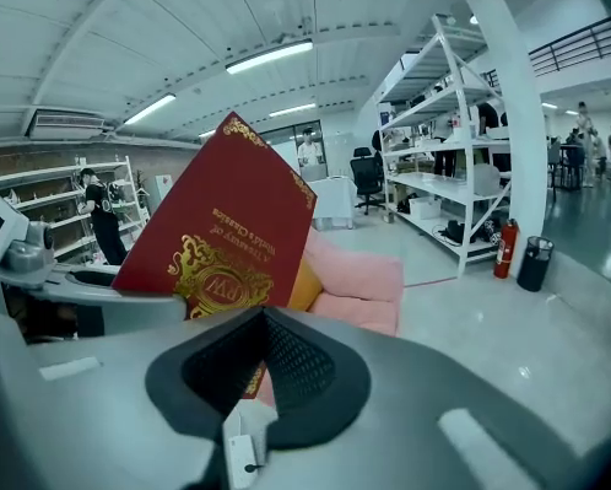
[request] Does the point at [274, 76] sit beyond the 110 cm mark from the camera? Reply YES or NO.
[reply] YES
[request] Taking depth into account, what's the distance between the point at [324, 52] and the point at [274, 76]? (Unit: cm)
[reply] approx. 110.4 cm
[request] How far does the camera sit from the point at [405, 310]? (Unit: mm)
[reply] approx. 1240 mm
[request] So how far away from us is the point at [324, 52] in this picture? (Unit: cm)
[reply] approx. 211.5 cm
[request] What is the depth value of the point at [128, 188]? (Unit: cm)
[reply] approx. 259.2 cm
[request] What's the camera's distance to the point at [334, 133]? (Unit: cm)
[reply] approx. 488.9 cm
